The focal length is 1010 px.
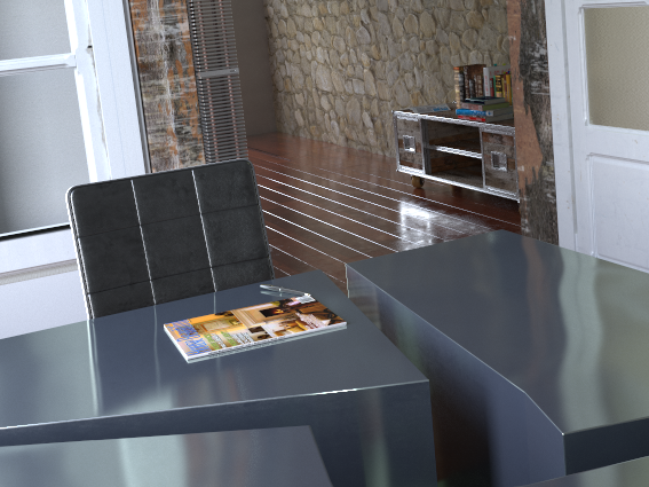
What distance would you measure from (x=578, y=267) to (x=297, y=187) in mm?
4892

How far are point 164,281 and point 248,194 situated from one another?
277 mm

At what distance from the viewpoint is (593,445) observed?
55.2 inches

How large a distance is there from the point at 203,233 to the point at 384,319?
1.56 feet

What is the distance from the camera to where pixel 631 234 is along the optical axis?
348cm

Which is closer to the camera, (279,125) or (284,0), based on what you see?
(284,0)

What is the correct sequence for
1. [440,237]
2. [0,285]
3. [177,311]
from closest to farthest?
[177,311], [0,285], [440,237]

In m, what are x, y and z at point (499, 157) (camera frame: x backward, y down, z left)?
(-5.43, -0.46, -0.95)

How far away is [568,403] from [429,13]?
566 cm

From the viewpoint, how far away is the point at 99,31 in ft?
8.87

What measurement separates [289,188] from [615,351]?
17.6ft

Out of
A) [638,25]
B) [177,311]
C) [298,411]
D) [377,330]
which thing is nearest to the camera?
[298,411]

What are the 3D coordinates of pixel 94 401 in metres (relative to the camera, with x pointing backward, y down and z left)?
(-1.69, 0.26, 0.37)

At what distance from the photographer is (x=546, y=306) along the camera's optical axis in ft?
6.27

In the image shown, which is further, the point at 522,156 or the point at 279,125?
the point at 279,125

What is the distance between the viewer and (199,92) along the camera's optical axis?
9.31ft

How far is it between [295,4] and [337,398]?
7735 millimetres

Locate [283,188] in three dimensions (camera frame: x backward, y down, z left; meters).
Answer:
(-6.96, -0.38, 0.28)

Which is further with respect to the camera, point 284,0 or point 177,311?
point 284,0

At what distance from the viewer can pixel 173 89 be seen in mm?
2816

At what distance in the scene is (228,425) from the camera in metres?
1.63

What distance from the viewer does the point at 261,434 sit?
149 centimetres

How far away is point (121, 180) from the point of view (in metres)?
2.26
